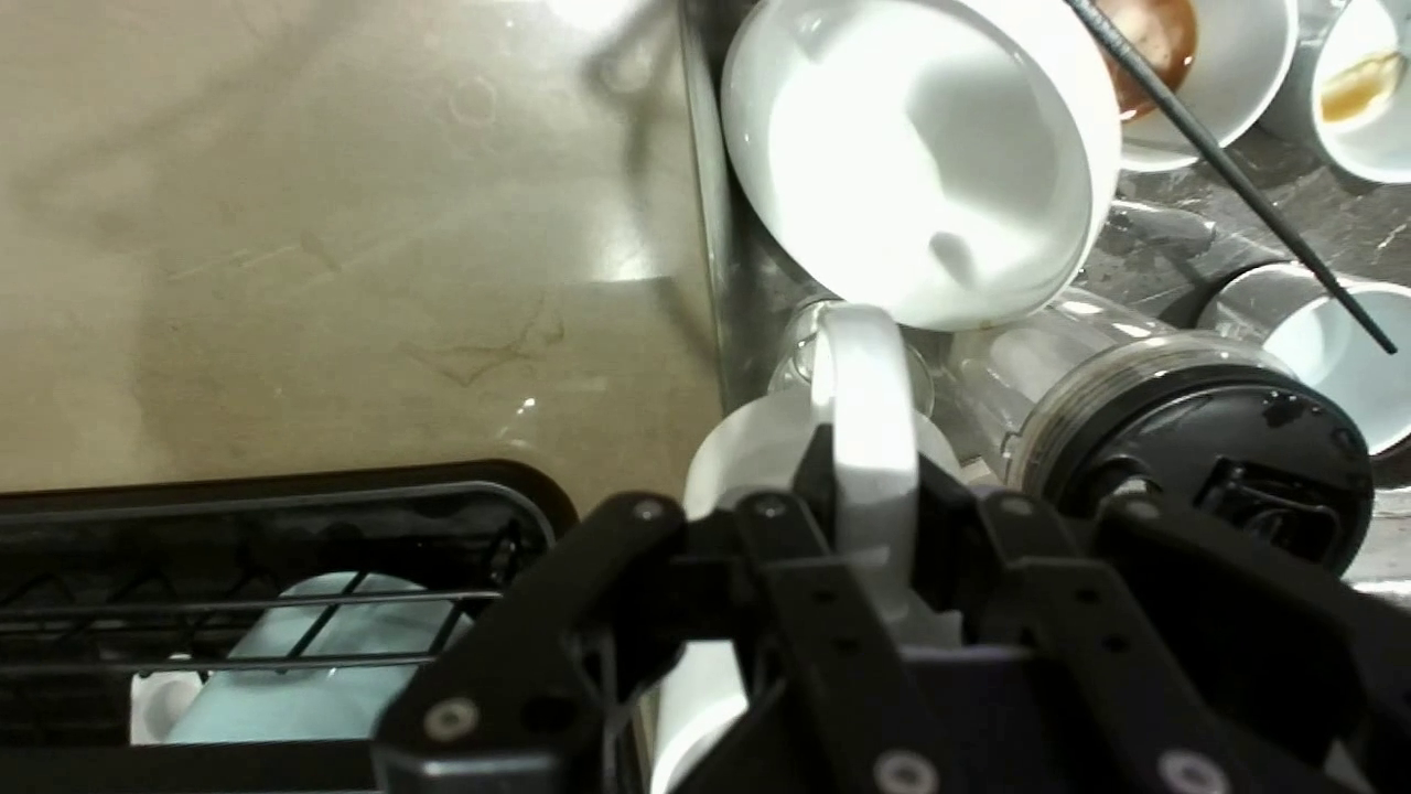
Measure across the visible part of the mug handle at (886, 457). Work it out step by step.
Actual span ~ 1.5 cm
Edge pixels: (833, 463), (917, 455)
Apparent span = sqrt((917 - 833)**2 + (463 - 455)**2) = 84 px
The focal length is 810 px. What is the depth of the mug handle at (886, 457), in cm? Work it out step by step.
Depth = focal length * actual span / apparent span = 810 * 1.5 / 84 = 14.5 cm
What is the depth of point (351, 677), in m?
0.216
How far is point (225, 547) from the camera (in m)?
0.290
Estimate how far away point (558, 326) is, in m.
0.253
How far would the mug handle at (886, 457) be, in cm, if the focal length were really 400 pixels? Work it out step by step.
Depth = focal length * actual span / apparent span = 400 * 1.5 / 84 = 7.1 cm
